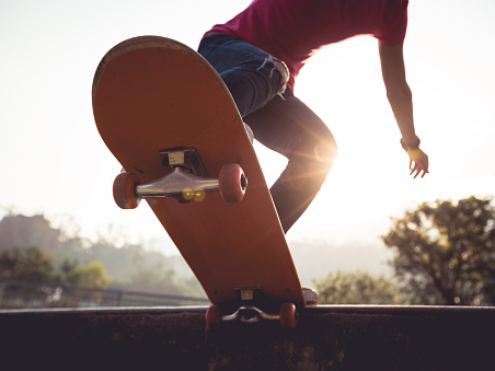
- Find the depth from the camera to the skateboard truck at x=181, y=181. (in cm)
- about 62.4 cm
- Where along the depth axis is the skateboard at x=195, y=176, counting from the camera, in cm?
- about 63.3 cm
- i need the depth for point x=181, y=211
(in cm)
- about 78.8 cm
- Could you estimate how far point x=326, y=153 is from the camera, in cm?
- about 91.0 cm
